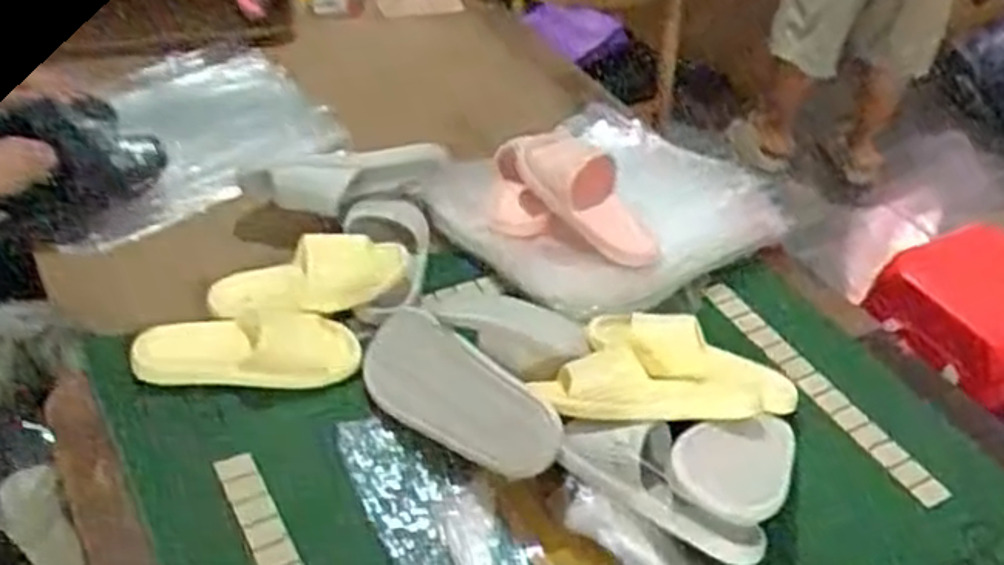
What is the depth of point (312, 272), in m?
1.161
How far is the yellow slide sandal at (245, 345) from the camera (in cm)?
114.3
